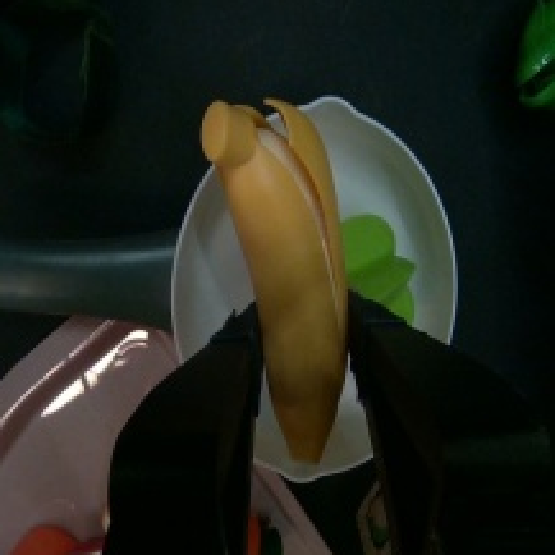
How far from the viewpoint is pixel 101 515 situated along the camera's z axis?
0.658ft

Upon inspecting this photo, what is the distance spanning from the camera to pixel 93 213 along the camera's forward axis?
0.612 ft

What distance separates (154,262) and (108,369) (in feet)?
0.169

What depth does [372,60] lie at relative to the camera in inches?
7.05

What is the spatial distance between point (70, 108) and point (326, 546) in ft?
0.666

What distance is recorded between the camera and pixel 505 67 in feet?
0.593

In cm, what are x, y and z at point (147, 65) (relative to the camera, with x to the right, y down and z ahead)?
(-5.8, -7.1, 17.8)

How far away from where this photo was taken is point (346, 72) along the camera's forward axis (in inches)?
7.07

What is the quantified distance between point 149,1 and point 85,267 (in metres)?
0.091

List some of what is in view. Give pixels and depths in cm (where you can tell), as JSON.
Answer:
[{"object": "banana", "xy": [295, 264]}, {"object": "white bowl", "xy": [397, 200], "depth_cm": 17.4}]

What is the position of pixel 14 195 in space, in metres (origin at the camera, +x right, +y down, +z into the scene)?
(-0.121, -0.028, 0.185)

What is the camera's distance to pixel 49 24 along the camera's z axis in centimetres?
16.5

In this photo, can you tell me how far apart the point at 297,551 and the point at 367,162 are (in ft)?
0.507

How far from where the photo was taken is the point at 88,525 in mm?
201

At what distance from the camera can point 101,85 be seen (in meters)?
0.173
